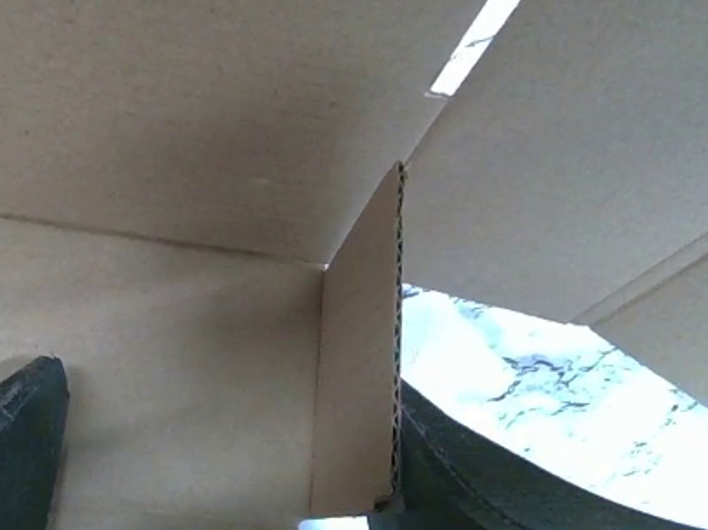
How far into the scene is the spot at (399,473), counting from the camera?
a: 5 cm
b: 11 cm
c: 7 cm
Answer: b: 11 cm
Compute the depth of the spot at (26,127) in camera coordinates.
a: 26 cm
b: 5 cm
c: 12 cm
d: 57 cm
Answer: c: 12 cm
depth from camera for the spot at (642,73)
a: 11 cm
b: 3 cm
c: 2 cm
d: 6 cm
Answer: a: 11 cm
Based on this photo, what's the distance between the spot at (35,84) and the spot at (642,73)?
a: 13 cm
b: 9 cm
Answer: b: 9 cm
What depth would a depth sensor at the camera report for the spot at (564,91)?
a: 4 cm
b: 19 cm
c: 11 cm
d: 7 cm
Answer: c: 11 cm
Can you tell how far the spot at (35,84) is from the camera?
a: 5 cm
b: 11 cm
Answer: b: 11 cm
